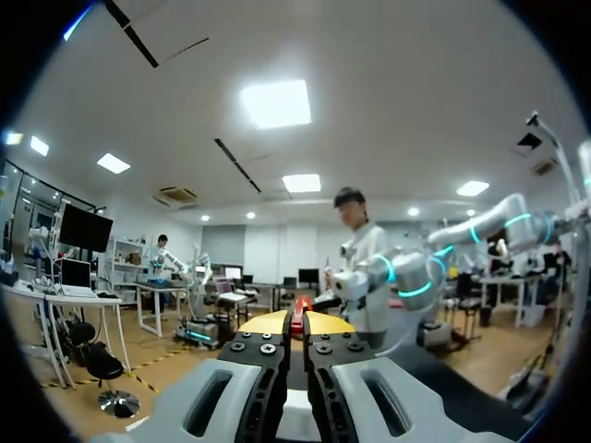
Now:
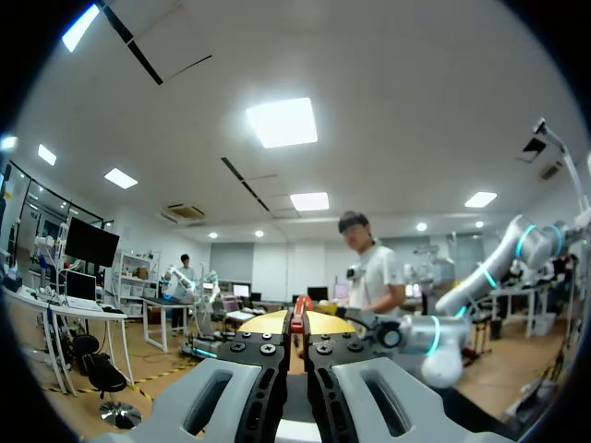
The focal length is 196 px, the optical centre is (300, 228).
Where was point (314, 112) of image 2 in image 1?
[309, 94]
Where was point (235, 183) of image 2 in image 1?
[228, 164]
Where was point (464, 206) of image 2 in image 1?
[456, 193]
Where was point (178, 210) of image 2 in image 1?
[170, 193]
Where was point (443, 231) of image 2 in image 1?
[435, 217]
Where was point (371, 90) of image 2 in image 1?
[367, 75]
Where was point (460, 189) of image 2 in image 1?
[452, 177]
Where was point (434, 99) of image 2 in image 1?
[429, 87]
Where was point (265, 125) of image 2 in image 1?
[259, 106]
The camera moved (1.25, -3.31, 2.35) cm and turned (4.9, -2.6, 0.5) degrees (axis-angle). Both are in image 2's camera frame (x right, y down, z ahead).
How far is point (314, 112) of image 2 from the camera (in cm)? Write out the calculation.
In image 1: (309, 94)
Lens distortion: too large to triangulate
Estimated depth ≈ 159.0 cm
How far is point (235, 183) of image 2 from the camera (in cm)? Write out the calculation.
In image 1: (228, 164)
Lens distortion: too large to triangulate
Estimated depth ≈ 280.1 cm
